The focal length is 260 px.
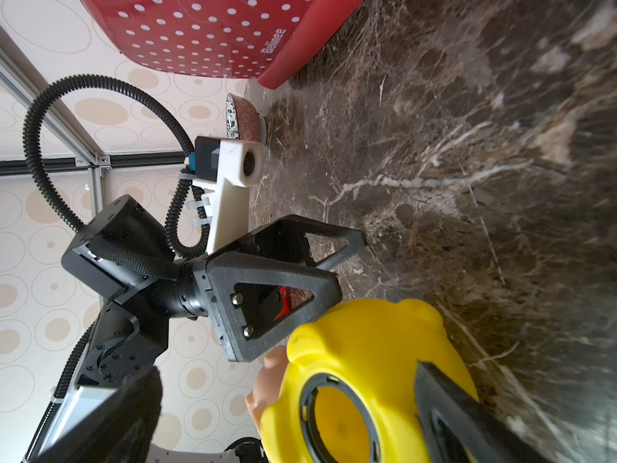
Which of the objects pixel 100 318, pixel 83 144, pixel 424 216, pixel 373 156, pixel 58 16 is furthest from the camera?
pixel 83 144

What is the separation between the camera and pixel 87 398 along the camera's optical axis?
0.731 ft

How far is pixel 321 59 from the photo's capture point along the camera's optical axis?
0.256 metres

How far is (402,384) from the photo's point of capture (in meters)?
0.116

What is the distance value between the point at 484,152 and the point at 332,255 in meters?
0.138

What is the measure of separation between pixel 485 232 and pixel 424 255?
0.042 m

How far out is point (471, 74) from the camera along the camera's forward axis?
134 millimetres

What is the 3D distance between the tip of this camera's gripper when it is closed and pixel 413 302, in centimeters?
9.4

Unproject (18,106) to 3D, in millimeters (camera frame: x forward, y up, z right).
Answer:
(500, 249, -620)

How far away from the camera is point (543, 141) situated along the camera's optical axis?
0.371 feet

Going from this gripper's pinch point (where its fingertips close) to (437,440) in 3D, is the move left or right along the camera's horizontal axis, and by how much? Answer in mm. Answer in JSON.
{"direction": "right", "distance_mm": 48}

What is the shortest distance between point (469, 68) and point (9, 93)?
2.547 feet

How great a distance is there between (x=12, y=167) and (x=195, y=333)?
2.236 feet

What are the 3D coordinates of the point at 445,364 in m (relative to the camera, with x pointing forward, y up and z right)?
(0.134, -0.061, 0.067)

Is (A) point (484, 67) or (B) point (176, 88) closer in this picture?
(A) point (484, 67)

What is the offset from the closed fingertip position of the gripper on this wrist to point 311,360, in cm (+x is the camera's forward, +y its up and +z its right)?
(3.4, -0.9, 0.9)

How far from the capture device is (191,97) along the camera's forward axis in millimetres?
616

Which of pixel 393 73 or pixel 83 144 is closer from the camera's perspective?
pixel 393 73

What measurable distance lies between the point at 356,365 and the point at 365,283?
12.7 centimetres

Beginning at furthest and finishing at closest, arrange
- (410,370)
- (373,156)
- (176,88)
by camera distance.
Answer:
(176,88) → (373,156) → (410,370)

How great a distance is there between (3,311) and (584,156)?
1.082m

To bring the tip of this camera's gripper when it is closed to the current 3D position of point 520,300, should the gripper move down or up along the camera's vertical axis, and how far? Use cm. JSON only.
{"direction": "up", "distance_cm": 2.0}

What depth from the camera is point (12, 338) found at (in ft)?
2.056

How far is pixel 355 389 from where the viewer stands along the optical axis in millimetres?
115

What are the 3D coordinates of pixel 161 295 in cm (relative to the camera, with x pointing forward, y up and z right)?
(23.5, -5.7, -14.0)

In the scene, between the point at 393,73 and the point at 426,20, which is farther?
the point at 393,73

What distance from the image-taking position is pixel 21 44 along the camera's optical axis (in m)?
0.392
